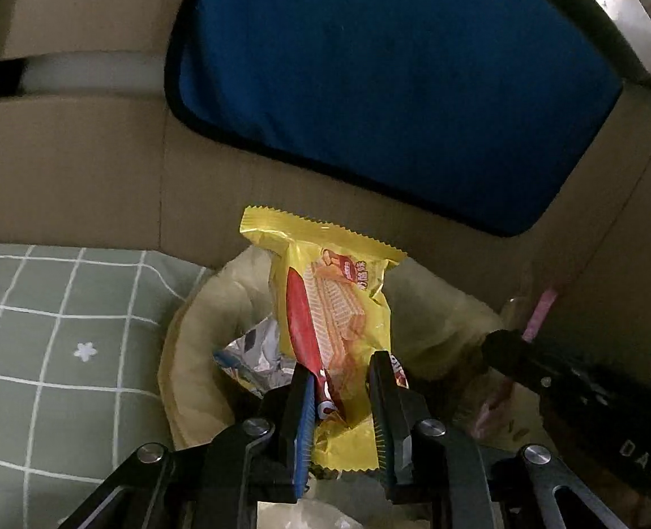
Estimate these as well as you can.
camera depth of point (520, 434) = 18 centimetres
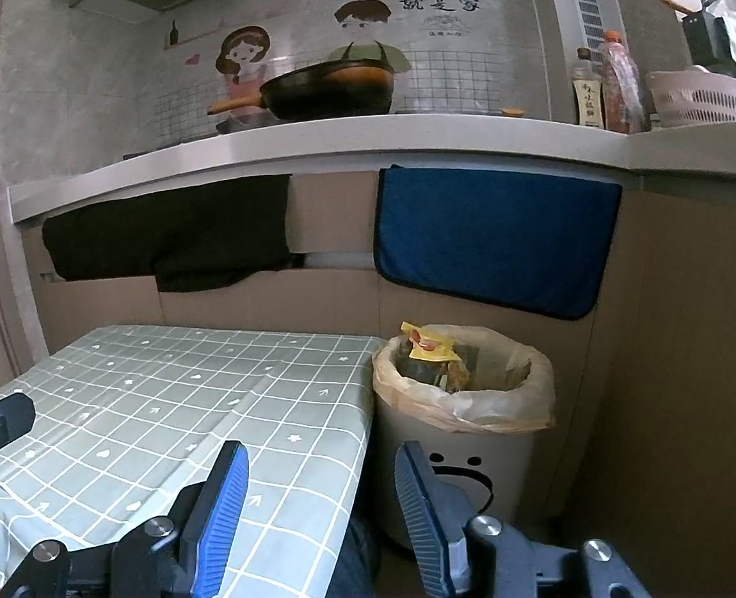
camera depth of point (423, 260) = 60 centimetres
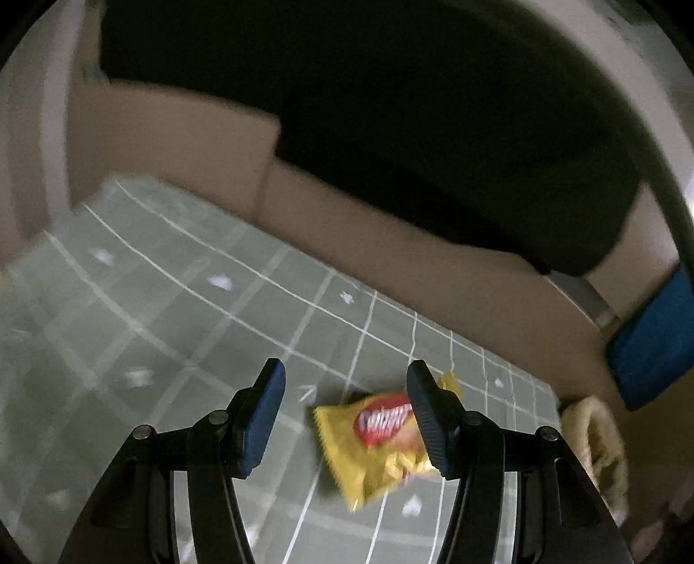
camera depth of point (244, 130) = 21 centimetres
